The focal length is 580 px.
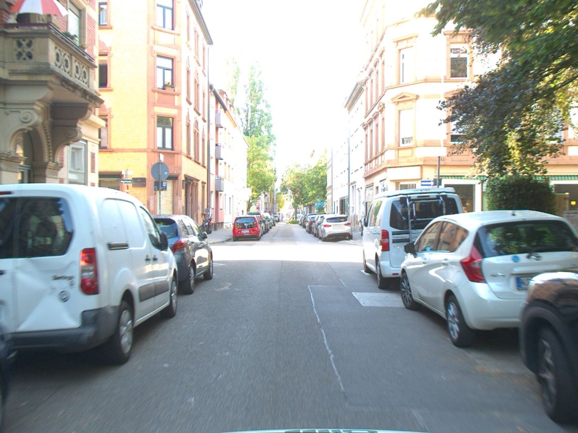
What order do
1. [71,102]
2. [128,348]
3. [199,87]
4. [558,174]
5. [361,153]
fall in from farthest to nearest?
[361,153] > [199,87] > [558,174] > [71,102] > [128,348]

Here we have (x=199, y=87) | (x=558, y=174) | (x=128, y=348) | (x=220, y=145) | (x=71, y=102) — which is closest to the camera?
(x=128, y=348)

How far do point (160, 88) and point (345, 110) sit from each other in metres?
24.0

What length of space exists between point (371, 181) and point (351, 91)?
32.1 ft

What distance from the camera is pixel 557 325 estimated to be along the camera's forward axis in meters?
4.48

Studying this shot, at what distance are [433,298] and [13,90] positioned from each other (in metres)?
9.74

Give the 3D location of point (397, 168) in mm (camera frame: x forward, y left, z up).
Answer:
(32313, -6063, 2538)

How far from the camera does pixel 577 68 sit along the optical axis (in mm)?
13685

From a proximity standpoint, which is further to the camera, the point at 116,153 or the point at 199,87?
the point at 199,87

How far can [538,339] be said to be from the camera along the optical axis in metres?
4.87

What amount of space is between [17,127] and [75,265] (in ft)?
27.8

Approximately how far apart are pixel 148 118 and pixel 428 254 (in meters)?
26.9

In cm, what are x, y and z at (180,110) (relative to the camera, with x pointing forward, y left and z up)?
(3388, 631, 583)

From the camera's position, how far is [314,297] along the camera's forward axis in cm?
1048

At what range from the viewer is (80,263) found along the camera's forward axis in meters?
5.34

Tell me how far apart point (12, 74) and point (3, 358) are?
983 centimetres

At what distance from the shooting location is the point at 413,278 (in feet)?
30.2

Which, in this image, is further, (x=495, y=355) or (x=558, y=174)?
(x=558, y=174)

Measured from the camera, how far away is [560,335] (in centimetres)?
438

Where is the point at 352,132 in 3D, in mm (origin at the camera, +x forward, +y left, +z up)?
(51861, -5695, 7128)

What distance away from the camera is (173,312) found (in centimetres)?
869

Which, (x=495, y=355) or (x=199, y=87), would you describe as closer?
(x=495, y=355)

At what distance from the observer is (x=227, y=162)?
6037 centimetres
